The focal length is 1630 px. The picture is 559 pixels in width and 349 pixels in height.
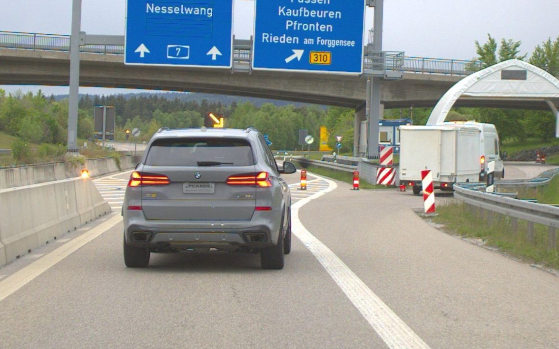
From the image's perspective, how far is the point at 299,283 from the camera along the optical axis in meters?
18.7

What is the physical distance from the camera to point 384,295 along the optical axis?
17228mm

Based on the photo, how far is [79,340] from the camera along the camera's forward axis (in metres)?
12.9

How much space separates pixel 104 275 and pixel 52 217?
5.67 metres

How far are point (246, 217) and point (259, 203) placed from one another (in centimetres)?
23

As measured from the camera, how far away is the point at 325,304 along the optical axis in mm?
16118

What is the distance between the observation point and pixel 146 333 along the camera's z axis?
13.4 meters

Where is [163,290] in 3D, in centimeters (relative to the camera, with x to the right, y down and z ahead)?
(-124, 123, 1743)

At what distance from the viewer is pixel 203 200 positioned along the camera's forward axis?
62.1 ft

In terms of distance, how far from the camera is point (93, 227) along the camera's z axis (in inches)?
1191

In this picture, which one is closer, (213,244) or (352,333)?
(352,333)

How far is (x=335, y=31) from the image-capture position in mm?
79425

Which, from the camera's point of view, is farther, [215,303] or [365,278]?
[365,278]

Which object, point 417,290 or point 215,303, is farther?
point 417,290

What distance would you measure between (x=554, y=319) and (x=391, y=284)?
3718 millimetres

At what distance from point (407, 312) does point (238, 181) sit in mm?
4042

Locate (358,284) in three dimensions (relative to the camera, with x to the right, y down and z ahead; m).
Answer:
(0.89, 1.24, 18.49)

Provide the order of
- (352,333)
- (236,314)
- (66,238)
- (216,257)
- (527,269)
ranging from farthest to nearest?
(66,238) → (527,269) → (216,257) → (236,314) → (352,333)

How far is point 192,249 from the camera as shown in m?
19.1

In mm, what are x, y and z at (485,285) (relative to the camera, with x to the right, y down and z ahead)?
(2336, 1262, 18607)

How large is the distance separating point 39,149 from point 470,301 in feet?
140

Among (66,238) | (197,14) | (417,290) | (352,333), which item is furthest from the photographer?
(197,14)

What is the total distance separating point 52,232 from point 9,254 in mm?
4524
